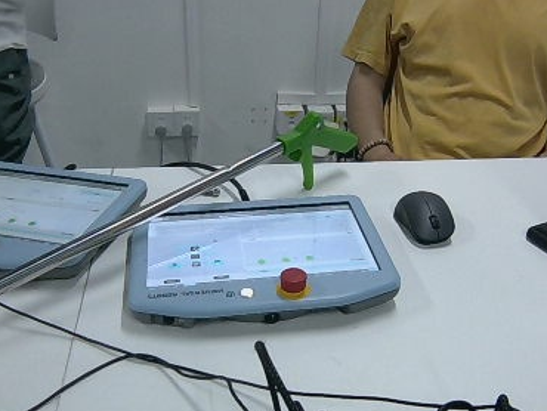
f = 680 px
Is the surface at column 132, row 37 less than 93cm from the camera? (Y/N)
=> N.
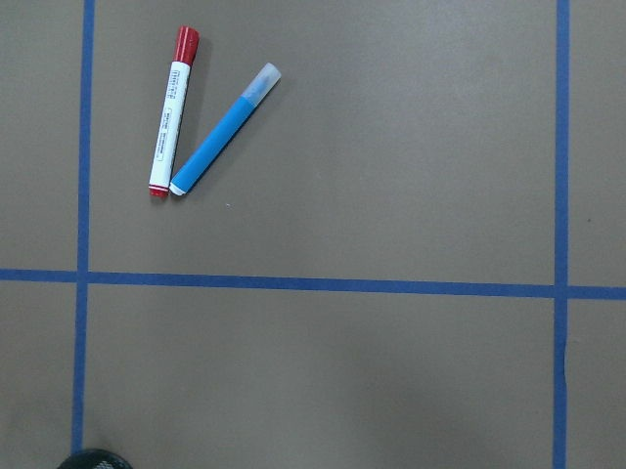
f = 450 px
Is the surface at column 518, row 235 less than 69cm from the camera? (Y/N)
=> Y.
